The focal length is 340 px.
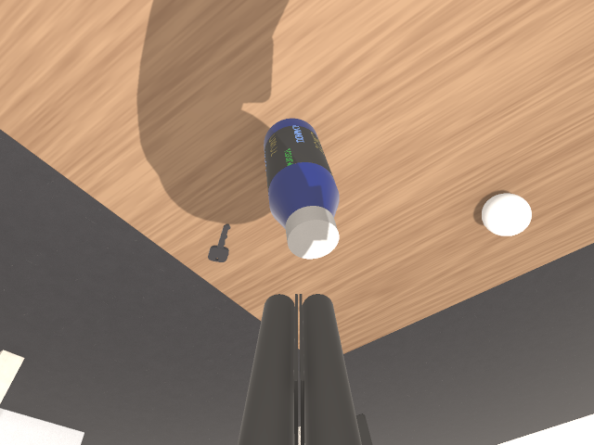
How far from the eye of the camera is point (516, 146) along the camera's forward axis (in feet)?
1.051

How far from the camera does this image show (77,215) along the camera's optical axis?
126.6 centimetres

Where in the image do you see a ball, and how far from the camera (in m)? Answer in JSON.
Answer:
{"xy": [506, 214], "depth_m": 0.325}

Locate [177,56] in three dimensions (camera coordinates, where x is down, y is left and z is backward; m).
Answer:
(-0.116, 0.083, -0.240)

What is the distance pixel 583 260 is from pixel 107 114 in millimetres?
2256

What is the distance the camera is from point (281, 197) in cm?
21.1

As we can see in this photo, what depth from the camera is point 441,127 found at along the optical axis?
0.299 m

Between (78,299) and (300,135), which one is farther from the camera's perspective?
(78,299)

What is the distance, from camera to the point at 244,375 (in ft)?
6.962

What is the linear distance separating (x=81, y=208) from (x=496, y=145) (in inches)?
52.80

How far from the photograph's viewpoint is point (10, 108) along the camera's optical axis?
0.249 meters

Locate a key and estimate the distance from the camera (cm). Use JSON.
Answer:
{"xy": [219, 249], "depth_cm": 35.2}

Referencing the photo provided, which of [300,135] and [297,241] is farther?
[300,135]

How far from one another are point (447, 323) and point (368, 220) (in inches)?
76.46

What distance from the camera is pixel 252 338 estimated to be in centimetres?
188.6

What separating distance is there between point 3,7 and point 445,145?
13.21 inches

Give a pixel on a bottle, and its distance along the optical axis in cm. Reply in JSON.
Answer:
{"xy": [301, 188], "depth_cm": 20.6}

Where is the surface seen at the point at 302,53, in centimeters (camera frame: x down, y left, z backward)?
(-12.2, -0.4, -24.8)

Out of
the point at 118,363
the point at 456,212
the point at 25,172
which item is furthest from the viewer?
the point at 118,363

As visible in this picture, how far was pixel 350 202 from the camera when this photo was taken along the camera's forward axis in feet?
1.110
